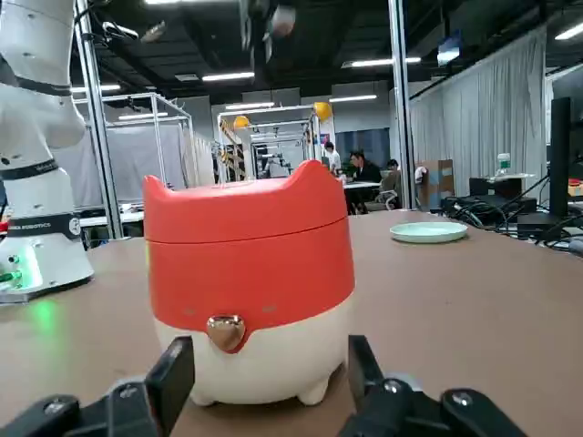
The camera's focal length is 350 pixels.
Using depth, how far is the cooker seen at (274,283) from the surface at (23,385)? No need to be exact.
32 cm
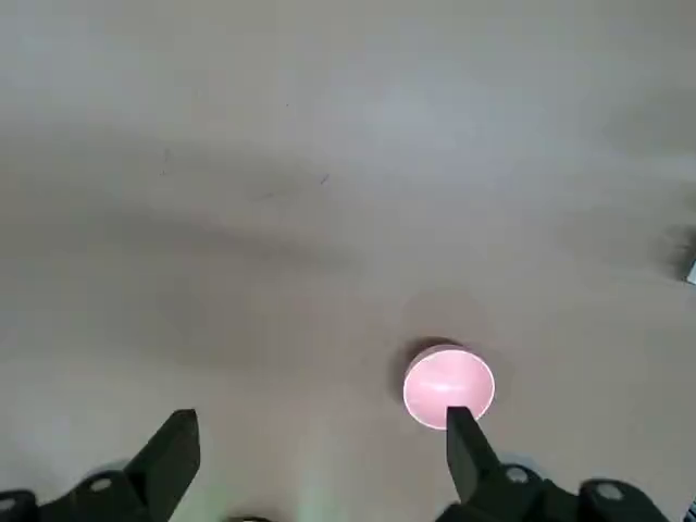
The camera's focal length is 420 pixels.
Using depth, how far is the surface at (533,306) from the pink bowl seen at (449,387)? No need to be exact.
16 cm
